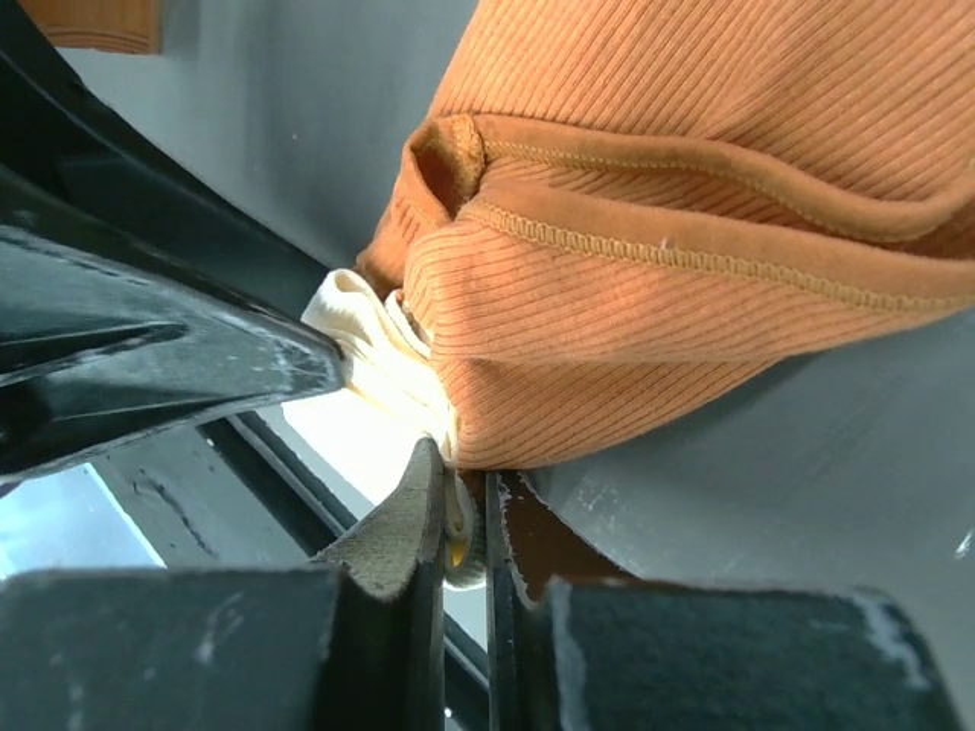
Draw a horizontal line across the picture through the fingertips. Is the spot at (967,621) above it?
Nope.

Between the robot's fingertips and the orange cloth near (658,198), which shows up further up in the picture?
The orange cloth near (658,198).

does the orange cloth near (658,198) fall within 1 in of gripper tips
Nope.

